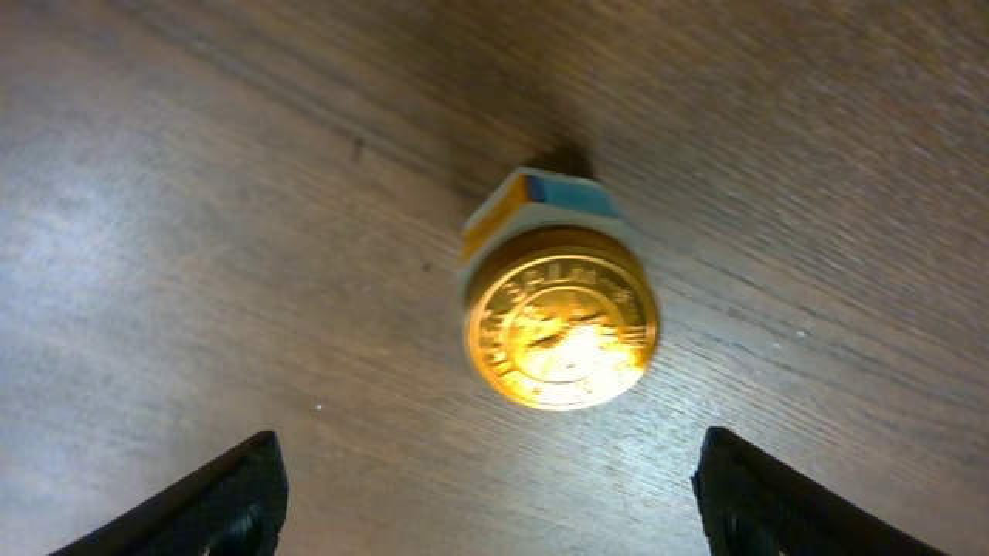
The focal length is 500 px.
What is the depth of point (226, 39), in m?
0.120
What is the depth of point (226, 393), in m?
0.171
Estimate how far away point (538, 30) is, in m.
0.119
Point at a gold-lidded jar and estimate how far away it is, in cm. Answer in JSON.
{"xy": [561, 315], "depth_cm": 9.4}
